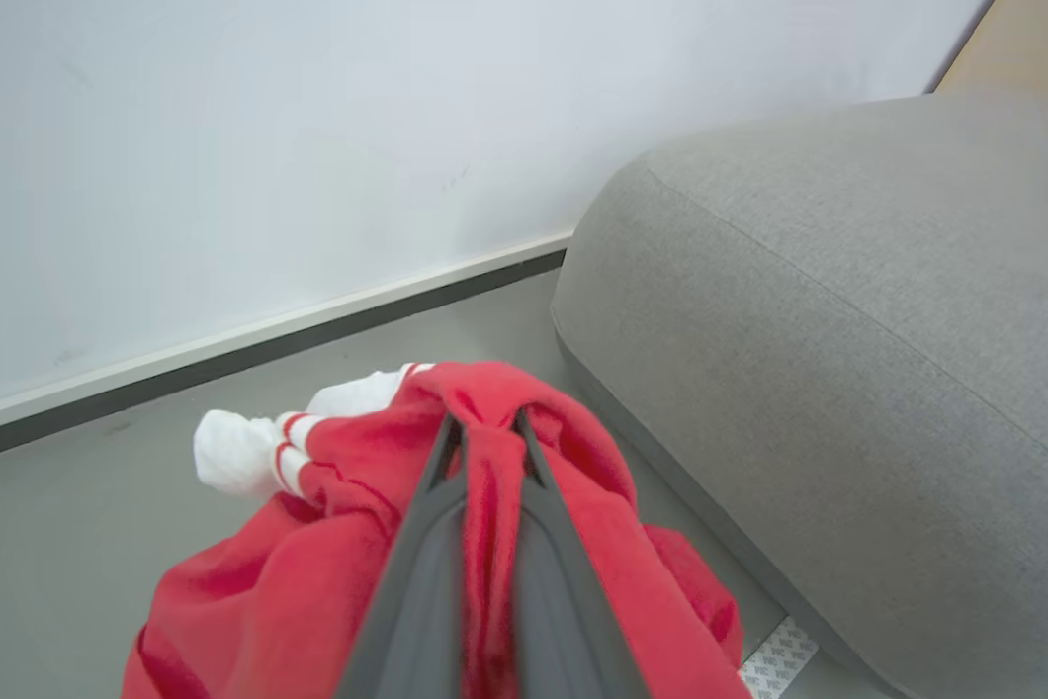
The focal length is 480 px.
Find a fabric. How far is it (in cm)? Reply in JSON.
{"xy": [827, 305], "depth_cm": 35.7}
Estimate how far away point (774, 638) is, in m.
0.497
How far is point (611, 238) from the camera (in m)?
0.490
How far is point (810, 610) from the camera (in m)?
0.431
